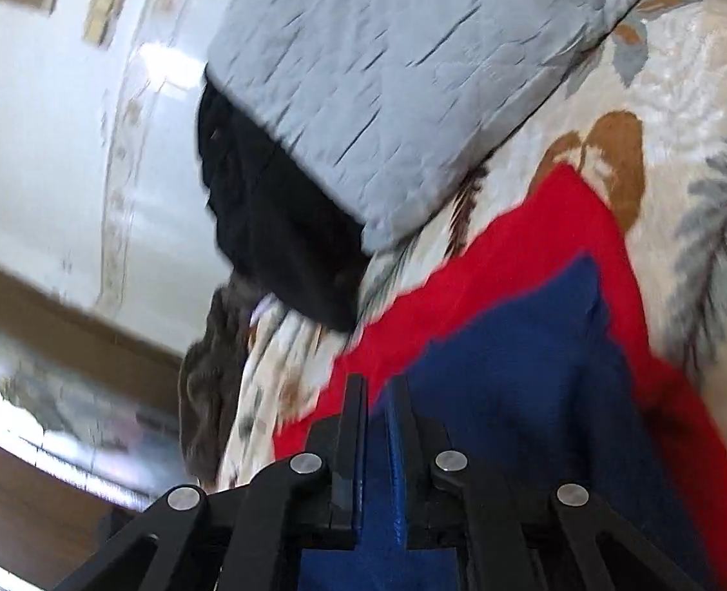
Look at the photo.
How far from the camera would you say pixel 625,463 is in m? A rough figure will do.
about 0.10 m
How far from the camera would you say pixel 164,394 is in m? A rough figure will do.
about 1.20 m
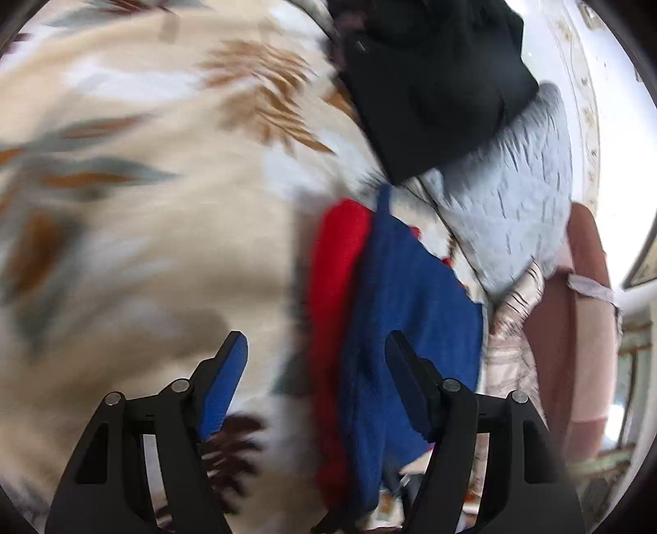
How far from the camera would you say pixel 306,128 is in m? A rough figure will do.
about 0.19 m
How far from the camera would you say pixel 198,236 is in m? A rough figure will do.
about 0.12 m
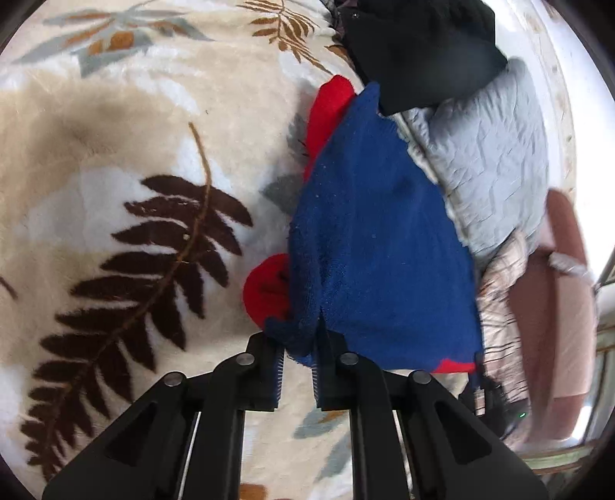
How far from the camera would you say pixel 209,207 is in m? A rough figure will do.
about 0.11 m
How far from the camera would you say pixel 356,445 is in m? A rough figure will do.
about 0.05 m
